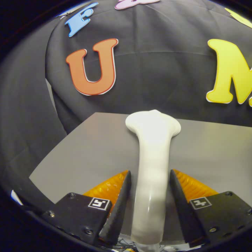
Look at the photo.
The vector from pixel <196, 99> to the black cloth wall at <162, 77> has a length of 16.0 cm.
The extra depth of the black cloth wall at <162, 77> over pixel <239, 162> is 25.6 cm.
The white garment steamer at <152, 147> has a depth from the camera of 16.5 cm.
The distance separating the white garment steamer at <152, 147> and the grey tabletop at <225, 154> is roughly 15.0 cm.
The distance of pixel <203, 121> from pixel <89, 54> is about 61.4 cm.
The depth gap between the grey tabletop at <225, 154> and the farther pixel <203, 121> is 24.7 cm.
